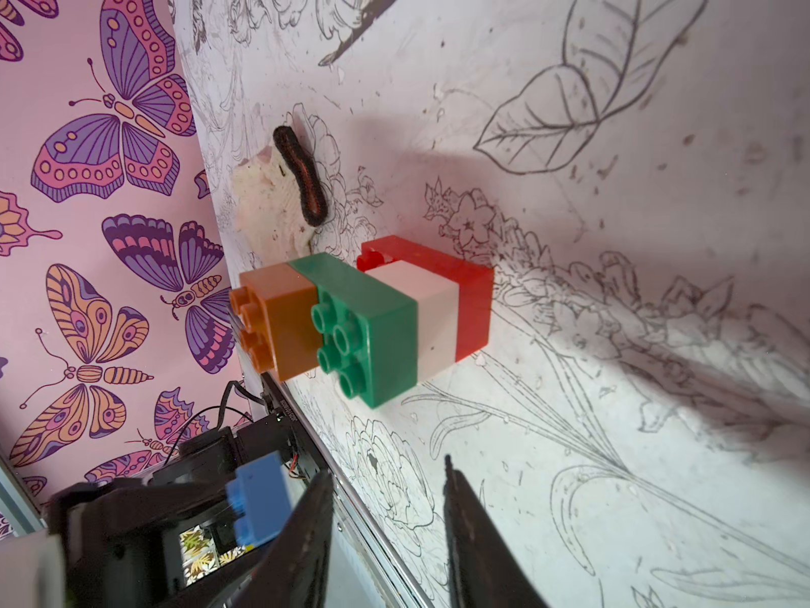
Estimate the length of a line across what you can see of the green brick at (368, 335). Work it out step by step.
True size: about 4.9 cm
Edges: (347, 264), (387, 399)
Size in pixels = sqrt((387 - 347)^2 + (399 - 264)^2) = 141 px
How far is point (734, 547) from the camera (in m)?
0.089
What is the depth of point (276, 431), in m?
0.447
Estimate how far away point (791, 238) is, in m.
0.068
